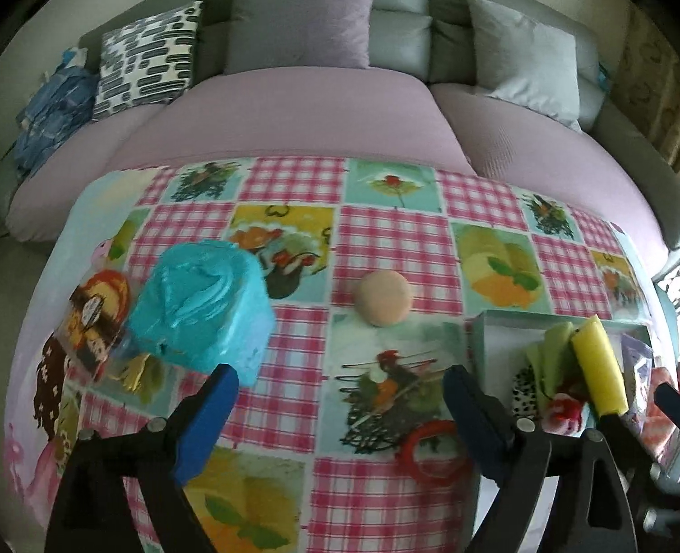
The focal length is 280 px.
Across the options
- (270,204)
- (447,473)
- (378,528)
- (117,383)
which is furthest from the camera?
(270,204)

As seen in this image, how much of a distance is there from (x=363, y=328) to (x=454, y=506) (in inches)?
6.77

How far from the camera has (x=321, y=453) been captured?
0.565 ft

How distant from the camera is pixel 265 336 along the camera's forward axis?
0.200 m

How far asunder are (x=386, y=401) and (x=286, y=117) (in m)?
0.463

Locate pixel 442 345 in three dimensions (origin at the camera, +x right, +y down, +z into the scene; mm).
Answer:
(87, 57, 219)

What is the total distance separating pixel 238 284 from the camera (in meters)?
0.150

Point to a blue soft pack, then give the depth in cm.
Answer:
(205, 312), 13.8 cm

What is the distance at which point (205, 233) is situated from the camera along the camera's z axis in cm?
27.6

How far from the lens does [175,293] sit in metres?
0.143

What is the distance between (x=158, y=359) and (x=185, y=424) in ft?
0.599

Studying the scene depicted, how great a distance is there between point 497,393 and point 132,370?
0.326m

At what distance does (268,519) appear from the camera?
0.140 meters

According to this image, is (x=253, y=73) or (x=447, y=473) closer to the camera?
(x=447, y=473)

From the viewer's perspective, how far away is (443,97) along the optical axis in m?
0.609

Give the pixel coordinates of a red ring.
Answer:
[432, 452]

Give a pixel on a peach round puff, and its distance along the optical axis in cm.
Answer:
(384, 299), 22.4 cm

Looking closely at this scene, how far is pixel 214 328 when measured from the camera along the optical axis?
0.135 meters

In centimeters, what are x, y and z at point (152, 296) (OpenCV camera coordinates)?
(-11.6, 1.1, 14.3)
